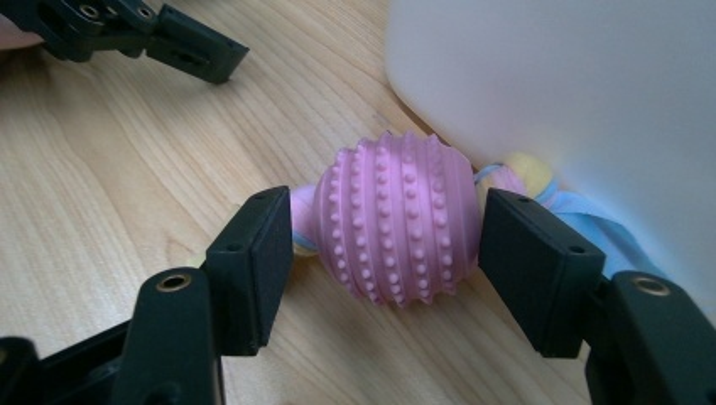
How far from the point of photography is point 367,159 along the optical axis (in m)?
0.096

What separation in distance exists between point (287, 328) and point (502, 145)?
4.13 inches

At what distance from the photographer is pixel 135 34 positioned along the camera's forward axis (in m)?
0.140

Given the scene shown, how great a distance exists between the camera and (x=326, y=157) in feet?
0.557

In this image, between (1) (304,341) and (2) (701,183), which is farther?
(1) (304,341)

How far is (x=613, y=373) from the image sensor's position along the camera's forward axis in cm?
6.5

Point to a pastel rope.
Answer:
(527, 174)

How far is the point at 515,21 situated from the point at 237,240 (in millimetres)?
105

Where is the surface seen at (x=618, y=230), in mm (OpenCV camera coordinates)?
(81, 9, 112)

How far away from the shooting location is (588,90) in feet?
0.348

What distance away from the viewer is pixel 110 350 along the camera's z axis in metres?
0.065

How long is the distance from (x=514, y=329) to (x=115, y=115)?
0.654ft

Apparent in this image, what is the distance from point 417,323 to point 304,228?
5.9 centimetres

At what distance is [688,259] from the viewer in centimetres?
10.5

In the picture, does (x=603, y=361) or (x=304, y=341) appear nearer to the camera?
(x=603, y=361)

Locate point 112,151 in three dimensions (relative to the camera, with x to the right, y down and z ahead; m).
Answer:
(-0.111, -0.023, 0.165)

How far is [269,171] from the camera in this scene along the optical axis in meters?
0.165

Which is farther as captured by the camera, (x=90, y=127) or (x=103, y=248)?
(x=90, y=127)
